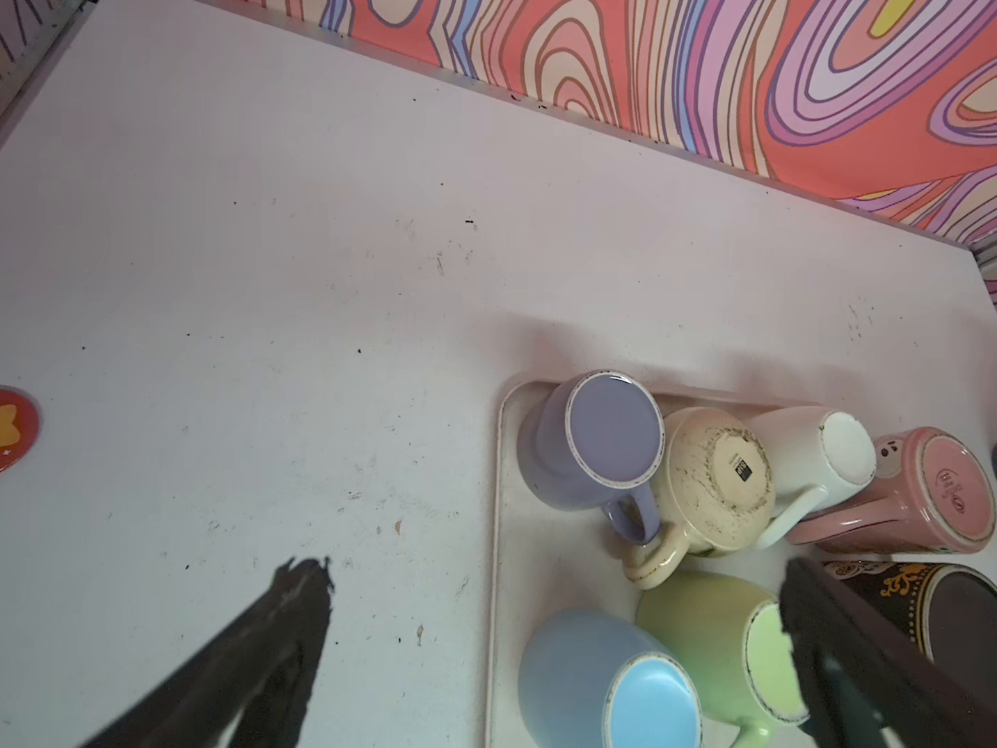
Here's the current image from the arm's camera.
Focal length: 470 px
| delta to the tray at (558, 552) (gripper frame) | 5 millimeters to the right, 211 millimeters down, 178 millimeters forward. |
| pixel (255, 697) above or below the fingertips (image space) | Below. |
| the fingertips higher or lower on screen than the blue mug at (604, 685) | Higher. |
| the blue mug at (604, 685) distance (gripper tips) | 188 millimeters. |
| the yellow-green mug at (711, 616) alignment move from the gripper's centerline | 101 millimeters to the right, 200 millimeters down. |
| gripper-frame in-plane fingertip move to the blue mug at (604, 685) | 27 millimeters to the right, 172 millimeters down. |
